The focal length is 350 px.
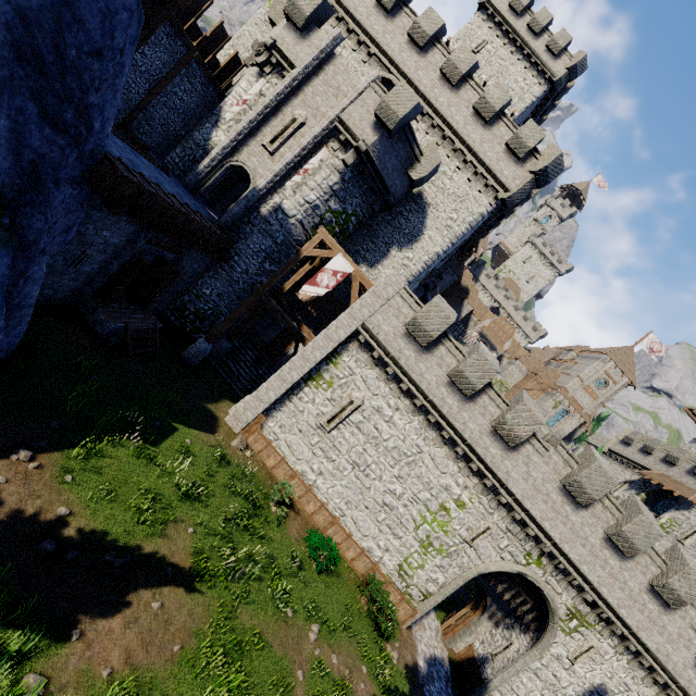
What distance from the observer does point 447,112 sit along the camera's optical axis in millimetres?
21359

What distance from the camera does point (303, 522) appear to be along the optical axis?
16688 millimetres

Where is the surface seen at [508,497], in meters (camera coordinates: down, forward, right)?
(6.95, 16.17, 7.45)

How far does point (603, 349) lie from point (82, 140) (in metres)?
68.7

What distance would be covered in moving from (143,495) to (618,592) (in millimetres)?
20426

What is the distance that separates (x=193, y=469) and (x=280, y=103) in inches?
728

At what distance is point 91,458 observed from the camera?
988 centimetres

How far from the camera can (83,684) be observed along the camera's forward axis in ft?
21.8

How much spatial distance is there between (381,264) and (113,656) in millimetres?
20538

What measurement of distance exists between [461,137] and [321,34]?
9585 millimetres

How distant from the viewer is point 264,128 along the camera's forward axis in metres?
18.7

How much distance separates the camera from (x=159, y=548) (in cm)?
966

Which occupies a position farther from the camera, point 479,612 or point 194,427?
point 479,612

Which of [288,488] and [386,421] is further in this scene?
[386,421]

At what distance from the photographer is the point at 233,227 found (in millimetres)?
19062

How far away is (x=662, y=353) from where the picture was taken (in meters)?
55.9

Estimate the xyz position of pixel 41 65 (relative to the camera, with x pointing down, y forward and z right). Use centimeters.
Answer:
(-585, 722, -635)

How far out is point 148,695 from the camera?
7324mm

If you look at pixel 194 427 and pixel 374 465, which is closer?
pixel 194 427

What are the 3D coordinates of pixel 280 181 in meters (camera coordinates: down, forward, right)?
(-8.99, 18.73, -3.66)

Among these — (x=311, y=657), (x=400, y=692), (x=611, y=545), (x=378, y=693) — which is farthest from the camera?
(x=611, y=545)

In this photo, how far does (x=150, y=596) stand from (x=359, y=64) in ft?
92.3

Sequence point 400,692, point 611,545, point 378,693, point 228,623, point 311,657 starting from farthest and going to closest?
point 611,545, point 400,692, point 378,693, point 311,657, point 228,623
